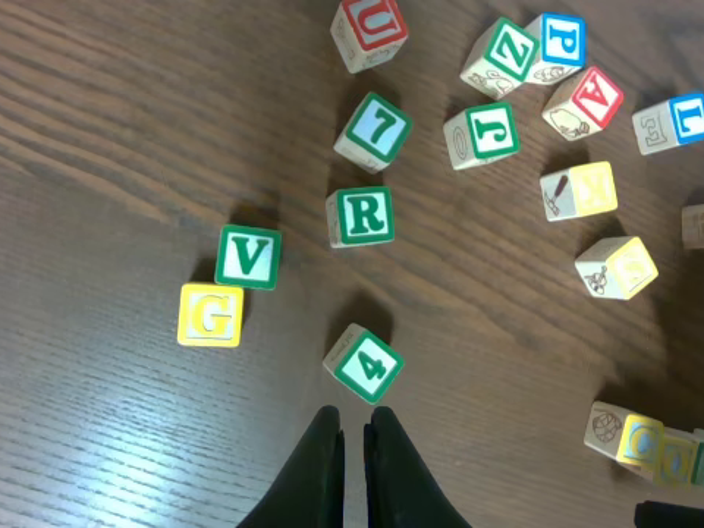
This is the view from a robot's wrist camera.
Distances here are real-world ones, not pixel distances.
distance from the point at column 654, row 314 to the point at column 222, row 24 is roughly 13.5 inches
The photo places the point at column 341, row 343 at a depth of 10.7 inches.
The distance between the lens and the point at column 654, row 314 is 13.3 inches.
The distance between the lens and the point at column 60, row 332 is 9.8 inches.
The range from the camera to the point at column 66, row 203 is 9.8 inches.
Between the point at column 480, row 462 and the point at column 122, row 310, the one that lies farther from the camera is the point at column 480, row 462.
